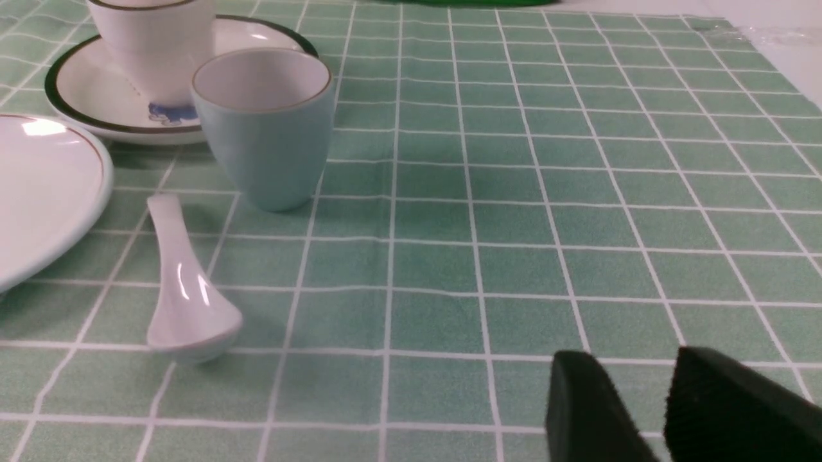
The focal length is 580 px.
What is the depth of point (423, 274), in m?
0.316
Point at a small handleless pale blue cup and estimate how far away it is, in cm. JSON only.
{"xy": [261, 87], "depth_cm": 34.2}
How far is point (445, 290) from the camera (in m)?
0.307
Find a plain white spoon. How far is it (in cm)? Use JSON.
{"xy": [195, 325], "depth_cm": 26.7}
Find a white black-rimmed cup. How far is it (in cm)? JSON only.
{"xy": [158, 36], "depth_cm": 36.9}
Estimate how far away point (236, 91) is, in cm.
33.4
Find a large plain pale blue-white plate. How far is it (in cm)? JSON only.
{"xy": [55, 161], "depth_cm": 35.1}
